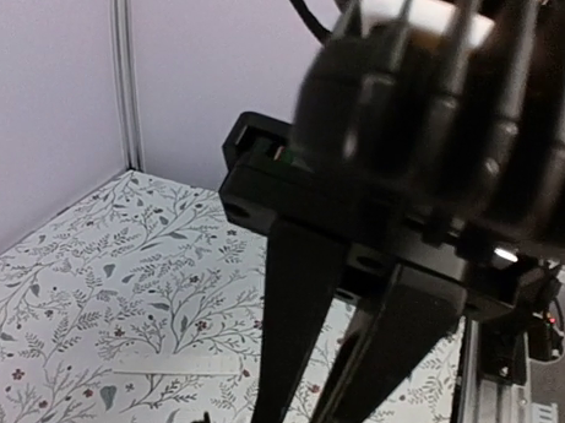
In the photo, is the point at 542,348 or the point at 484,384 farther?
the point at 542,348

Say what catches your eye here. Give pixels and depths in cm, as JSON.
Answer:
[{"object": "loose white strip", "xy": [179, 363], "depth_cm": 45.5}]

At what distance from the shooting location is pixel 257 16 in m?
0.657

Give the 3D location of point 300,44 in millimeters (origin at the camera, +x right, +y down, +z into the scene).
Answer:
(32, -275, 655)

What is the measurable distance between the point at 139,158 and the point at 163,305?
47.7 centimetres

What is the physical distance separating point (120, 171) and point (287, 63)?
44.9cm

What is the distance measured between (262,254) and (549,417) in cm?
46.9

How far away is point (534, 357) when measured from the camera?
0.474m

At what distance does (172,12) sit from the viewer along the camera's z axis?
71.1 centimetres

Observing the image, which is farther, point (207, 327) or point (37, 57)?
point (37, 57)

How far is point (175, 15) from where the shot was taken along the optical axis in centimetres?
71.0

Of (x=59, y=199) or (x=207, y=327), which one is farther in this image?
(x=59, y=199)

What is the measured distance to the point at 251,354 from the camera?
47.6cm

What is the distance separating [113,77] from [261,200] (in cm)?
80.8

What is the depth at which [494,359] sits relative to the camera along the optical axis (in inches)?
18.38

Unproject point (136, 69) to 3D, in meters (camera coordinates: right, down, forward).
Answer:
(-0.301, -0.298, 0.802)

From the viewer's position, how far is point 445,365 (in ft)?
1.536

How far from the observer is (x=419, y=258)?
0.333 ft
